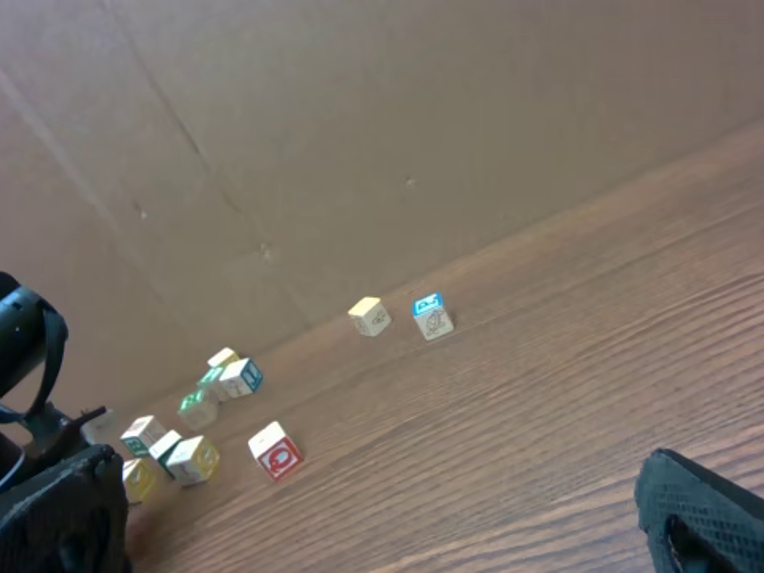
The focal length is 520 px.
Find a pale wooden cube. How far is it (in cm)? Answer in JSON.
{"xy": [194, 459], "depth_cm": 46.8}
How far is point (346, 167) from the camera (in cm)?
58.7
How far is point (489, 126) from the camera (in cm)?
57.4
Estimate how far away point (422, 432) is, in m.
0.393
